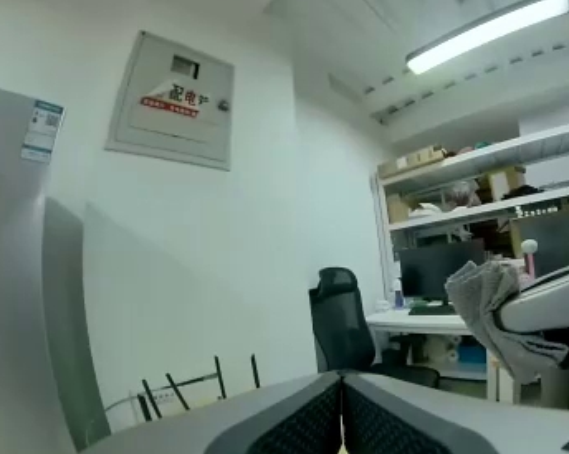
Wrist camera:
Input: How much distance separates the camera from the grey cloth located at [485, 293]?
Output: Roughly 12.5 cm.
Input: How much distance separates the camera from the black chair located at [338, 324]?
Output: Roughly 139.5 cm.
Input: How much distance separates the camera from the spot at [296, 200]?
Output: Roughly 129.8 cm.
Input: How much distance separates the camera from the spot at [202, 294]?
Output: Roughly 91.1 cm.
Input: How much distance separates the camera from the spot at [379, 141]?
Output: Roughly 263.5 cm.
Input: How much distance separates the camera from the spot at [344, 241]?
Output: Roughly 186.3 cm.
